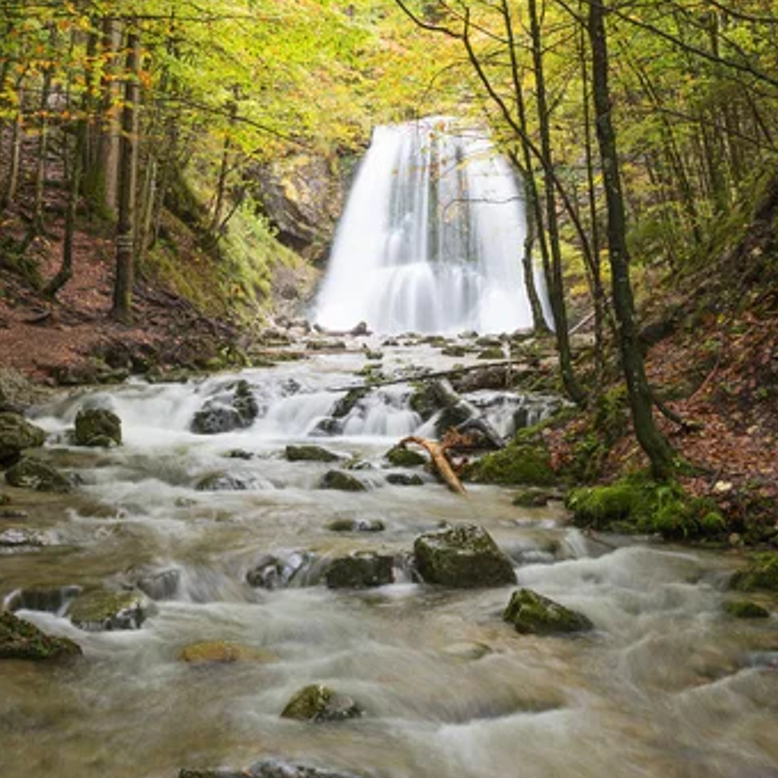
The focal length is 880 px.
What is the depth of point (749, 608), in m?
5.812
